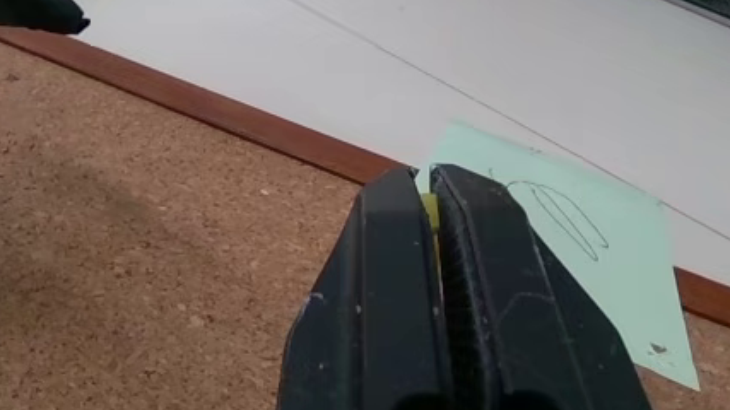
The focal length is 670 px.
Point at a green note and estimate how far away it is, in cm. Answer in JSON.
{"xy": [568, 233], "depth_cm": 23.5}
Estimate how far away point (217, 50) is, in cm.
31.5
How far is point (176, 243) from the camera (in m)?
0.211
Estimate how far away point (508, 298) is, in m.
0.067
